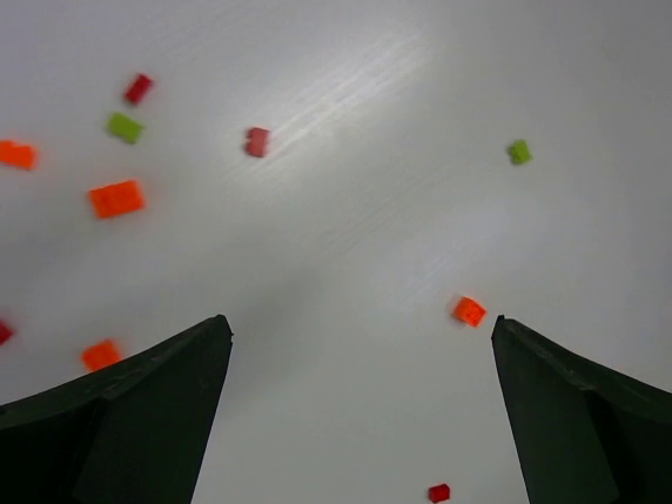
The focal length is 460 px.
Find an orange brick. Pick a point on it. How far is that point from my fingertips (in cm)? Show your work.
Where the fingertips would meet: at (359, 328), depth ≈ 14.9 cm
Orange brick: at (102, 355), depth ≈ 26.2 cm
Forward = object depth - fingertip depth = 26.2 - 14.9 = 11.3 cm
Right of the fingertips ≈ -15.3 cm
Down from the fingertips ≈ 3.0 cm
Distance = sqrt(forward^2 + right^2 + down^2) = sqrt(11.3^2 + (-15.3)^2 + 3.0^2) = 19.3 cm
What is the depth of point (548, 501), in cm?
10.4
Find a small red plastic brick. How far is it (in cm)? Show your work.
Location: (139, 87)
Opposite edges: (129, 101), (147, 77)
Apparent size = sqrt((147 - 129)^2 + (101 - 77)^2) = 30 px
Actual size ≈ 1.6 cm
Depth = focal length * actual size / apparent size = 460 * 1.6 / 30 = 24.5 cm
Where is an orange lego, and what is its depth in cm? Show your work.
Location: (113, 200)
Opposite edges: (92, 206), (141, 193)
Apparent size = sqrt((141 - 92)^2 + (206 - 193)^2) = 51 px
Actual size ≈ 2.6 cm
Depth = focal length * actual size / apparent size = 460 * 2.6 / 51 = 23.5 cm
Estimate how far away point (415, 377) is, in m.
0.35
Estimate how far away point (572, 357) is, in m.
0.10
